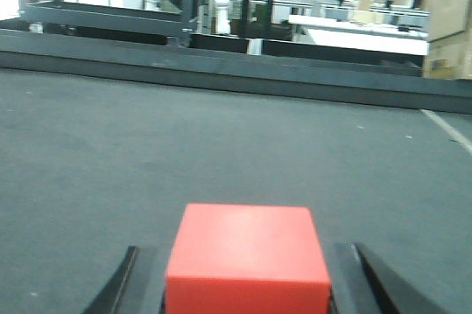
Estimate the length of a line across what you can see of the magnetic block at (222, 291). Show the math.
Physical size ~ 3.8 cm
Opposite edges: (165, 291), (329, 291)
Apparent size = 329 - 165 = 164 px
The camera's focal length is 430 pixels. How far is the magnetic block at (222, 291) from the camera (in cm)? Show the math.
Depth = focal length * physical size / apparent size = 430 * 3.8 / 164 = 10.0 cm
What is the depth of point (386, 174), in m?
0.711
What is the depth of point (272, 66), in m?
1.052
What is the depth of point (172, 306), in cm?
11.0
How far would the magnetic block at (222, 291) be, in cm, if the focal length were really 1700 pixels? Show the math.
Depth = focal length * physical size / apparent size = 1700 * 3.8 / 164 = 39.4 cm
